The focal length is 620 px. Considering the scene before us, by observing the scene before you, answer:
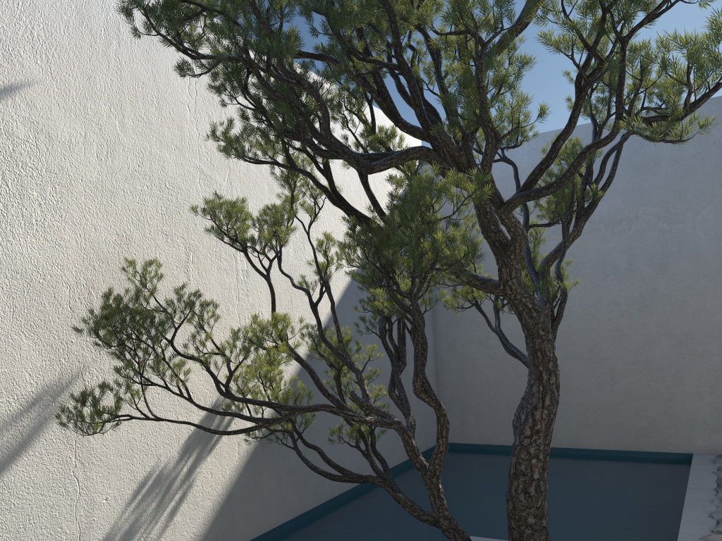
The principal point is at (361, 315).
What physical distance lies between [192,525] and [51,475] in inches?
34.2

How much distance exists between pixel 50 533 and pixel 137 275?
1.11 meters

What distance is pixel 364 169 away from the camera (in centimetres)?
218

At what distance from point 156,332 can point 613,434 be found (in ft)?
13.6

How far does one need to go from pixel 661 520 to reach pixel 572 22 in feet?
9.83

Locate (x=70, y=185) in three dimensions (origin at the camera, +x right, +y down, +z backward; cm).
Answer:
(-126, -57, -271)

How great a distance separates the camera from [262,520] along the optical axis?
367cm

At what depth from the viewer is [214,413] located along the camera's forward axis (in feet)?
8.54

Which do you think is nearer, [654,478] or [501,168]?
[654,478]

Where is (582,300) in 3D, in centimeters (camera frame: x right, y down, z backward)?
(189, -13, -531)

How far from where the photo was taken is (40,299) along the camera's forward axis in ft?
8.39

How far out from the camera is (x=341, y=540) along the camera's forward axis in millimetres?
3603

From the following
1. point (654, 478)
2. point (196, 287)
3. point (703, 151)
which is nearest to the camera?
point (196, 287)

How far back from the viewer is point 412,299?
7.33ft

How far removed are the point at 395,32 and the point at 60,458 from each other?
2.13m

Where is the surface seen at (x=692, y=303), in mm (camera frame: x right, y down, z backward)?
(2603, -98, -4893)

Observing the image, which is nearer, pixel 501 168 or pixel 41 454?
pixel 41 454

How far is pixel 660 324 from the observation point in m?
5.01

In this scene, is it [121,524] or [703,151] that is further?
[703,151]

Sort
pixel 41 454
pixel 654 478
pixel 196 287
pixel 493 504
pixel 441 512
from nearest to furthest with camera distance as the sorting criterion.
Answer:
1. pixel 41 454
2. pixel 441 512
3. pixel 196 287
4. pixel 493 504
5. pixel 654 478

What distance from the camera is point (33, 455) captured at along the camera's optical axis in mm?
2491

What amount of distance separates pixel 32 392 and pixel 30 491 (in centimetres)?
39

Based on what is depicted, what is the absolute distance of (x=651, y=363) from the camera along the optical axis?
5.05 meters
